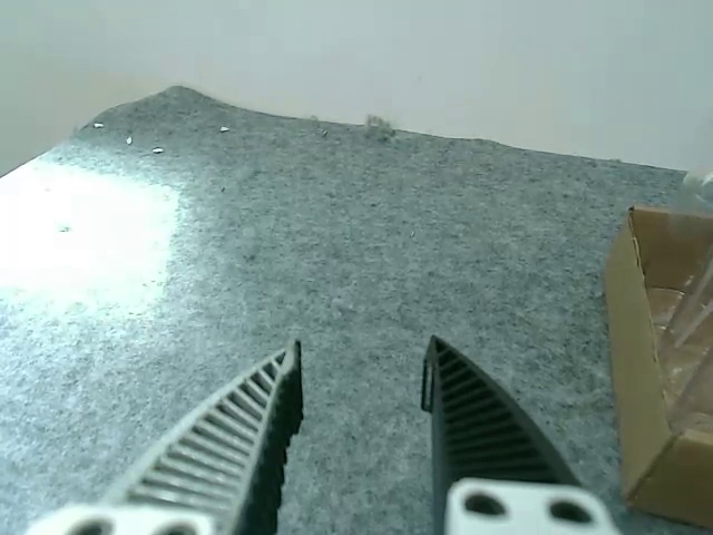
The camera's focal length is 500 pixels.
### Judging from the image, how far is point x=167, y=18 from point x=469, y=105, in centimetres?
29.7 centimetres.

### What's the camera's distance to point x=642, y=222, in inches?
10.6 inches.

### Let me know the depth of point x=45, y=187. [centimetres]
32.7 centimetres.

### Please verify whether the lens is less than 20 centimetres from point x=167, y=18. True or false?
False.

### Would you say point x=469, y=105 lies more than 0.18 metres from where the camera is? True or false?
True.

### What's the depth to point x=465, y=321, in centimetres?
23.9 centimetres.

